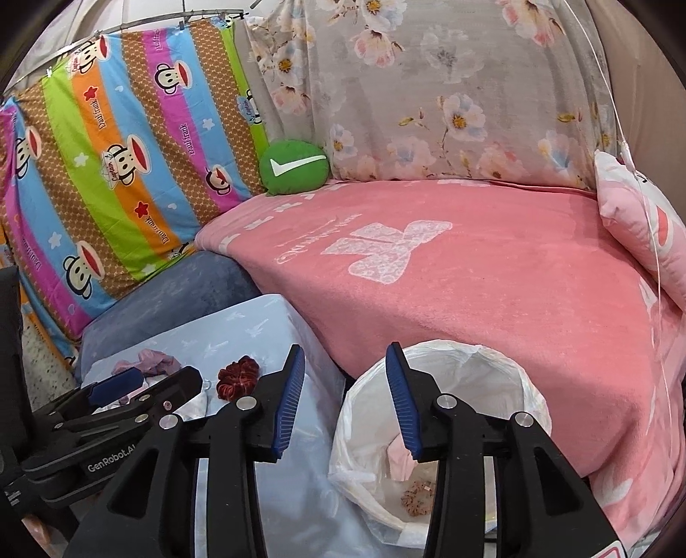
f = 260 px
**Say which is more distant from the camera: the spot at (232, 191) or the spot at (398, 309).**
The spot at (232, 191)

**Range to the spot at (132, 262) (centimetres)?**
Around 84.1 cm

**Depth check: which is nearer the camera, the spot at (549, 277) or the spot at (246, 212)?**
The spot at (549, 277)

